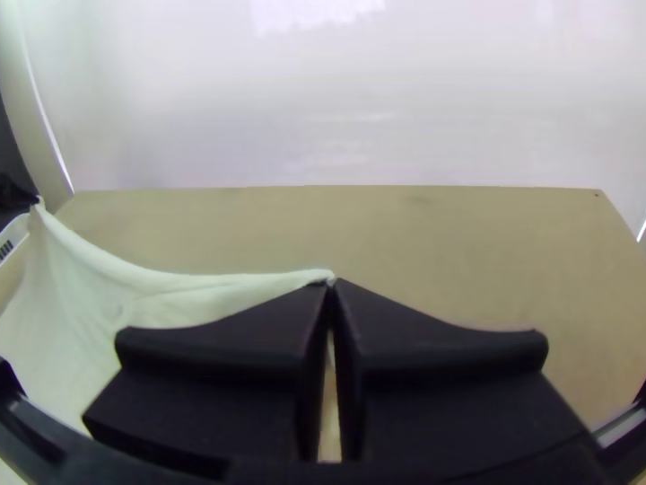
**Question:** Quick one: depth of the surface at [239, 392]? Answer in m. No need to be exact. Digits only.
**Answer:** 0.04

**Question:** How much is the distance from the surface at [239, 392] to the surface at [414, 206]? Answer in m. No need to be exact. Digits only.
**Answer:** 0.39

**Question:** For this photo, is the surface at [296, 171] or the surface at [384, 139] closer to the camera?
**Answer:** surface at [384, 139]

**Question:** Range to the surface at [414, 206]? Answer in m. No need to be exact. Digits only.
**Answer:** 0.40

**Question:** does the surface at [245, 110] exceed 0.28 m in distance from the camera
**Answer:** Yes.

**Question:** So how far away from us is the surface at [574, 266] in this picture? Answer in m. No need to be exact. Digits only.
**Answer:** 0.26

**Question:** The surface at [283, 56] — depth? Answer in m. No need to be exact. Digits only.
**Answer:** 0.45

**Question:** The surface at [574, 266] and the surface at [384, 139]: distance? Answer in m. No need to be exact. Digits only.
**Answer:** 0.36

